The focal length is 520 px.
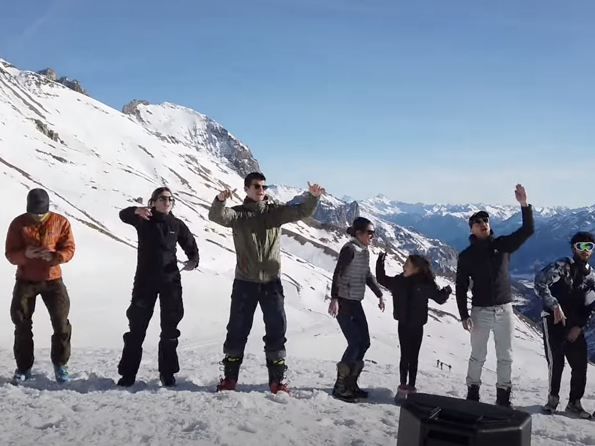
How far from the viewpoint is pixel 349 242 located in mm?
8305

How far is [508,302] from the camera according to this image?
7839mm

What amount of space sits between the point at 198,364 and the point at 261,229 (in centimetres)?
415

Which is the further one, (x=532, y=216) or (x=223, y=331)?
(x=223, y=331)

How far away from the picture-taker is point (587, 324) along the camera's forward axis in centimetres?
775

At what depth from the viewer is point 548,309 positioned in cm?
789

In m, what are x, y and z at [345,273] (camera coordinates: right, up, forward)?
(0.76, -0.81, 8.11)

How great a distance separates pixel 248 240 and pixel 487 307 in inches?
149

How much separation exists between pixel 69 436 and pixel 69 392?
6.16ft

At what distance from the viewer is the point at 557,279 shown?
791 cm

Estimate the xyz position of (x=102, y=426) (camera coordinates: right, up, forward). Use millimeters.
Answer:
(-2175, -2283, 5847)

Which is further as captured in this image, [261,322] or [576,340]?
[261,322]

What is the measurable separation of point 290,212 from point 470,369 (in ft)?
12.5

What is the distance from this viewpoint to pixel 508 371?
7843mm

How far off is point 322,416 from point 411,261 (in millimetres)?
2917

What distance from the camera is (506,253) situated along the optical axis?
7837 millimetres

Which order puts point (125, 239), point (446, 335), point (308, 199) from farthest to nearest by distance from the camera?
point (446, 335) → point (125, 239) → point (308, 199)

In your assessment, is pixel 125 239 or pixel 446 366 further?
pixel 125 239

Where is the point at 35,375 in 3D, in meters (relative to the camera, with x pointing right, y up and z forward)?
(-4.15, -2.42, 8.30)

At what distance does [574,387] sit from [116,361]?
27.0ft

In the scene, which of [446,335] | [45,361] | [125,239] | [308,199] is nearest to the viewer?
[308,199]

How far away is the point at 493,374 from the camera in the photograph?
15.3 m

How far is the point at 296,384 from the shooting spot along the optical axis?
354 inches
